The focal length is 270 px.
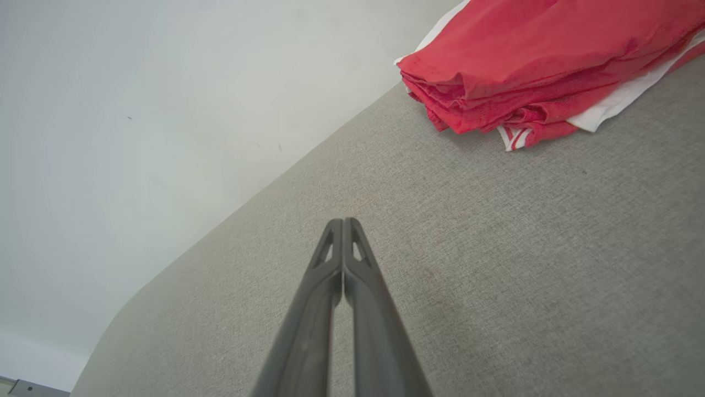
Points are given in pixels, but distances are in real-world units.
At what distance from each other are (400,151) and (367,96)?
36.7 centimetres

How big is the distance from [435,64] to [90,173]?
75.3 centimetres

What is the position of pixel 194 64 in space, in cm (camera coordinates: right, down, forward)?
(-30.2, -29.7, 50.4)

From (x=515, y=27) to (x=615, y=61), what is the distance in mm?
81

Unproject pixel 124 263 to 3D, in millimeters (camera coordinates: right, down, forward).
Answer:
(-629, 120, 725)

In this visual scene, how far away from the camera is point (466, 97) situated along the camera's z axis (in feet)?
0.572

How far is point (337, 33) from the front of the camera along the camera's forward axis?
0.512 metres

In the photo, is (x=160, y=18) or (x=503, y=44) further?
(x=160, y=18)

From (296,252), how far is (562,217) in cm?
21.4

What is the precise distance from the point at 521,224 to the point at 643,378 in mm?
88

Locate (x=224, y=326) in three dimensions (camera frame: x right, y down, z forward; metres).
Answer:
(-0.129, 0.106, 0.268)

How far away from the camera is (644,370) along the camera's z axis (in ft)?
0.339

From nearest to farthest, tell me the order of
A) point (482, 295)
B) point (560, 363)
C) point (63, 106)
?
point (560, 363), point (482, 295), point (63, 106)

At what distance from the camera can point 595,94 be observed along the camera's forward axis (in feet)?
0.542

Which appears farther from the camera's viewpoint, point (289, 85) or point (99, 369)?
point (289, 85)

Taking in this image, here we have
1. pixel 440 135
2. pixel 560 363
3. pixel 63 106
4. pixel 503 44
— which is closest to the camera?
pixel 560 363

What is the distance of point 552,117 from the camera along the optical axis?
6.51 inches

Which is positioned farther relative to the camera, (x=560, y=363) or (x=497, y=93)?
(x=497, y=93)

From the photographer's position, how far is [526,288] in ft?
0.472

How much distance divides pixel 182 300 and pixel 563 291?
41.2cm

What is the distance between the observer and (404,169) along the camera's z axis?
0.826 ft

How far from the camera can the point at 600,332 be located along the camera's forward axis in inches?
4.65

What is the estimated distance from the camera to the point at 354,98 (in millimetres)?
581
